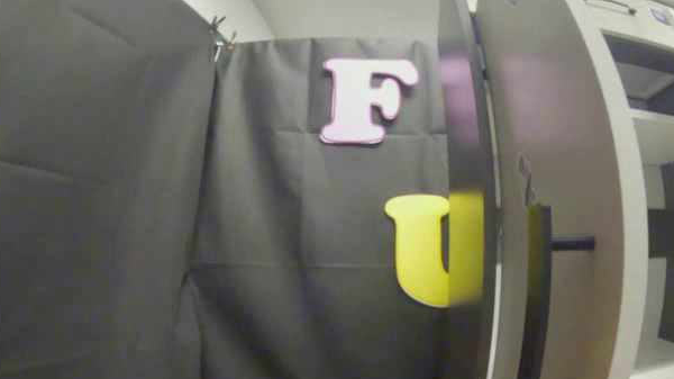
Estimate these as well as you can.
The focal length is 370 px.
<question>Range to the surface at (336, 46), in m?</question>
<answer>About 1.123 m.</answer>
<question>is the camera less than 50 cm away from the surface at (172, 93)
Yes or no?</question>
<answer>No.</answer>
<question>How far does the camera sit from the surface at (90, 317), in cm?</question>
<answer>About 51.5 cm.</answer>
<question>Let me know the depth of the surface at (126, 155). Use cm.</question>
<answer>About 69.3 cm.</answer>
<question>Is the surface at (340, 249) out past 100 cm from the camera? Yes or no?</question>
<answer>No.</answer>
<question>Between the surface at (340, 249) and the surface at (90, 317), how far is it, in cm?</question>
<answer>About 59.6 cm.</answer>
